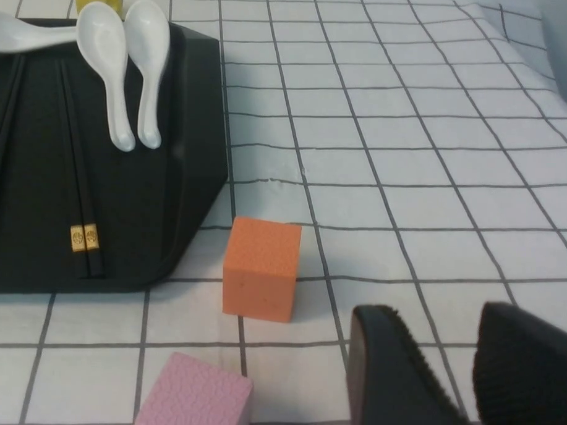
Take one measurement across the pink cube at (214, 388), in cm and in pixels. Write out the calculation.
Actual span ≈ 4.1 cm
Edge pixels: (151, 388), (253, 388)
Span in the image = 253 − 151 = 102 px
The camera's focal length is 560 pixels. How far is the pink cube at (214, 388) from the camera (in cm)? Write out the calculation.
Distance = focal length × actual span / span in the image = 560 × 4.1 / 102 = 22.5 cm
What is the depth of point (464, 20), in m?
0.587
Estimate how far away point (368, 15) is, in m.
0.607
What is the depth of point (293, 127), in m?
0.449
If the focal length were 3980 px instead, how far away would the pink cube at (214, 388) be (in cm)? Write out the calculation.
Distance = focal length × actual span / span in the image = 3980 × 4.1 / 102 = 160.0 cm
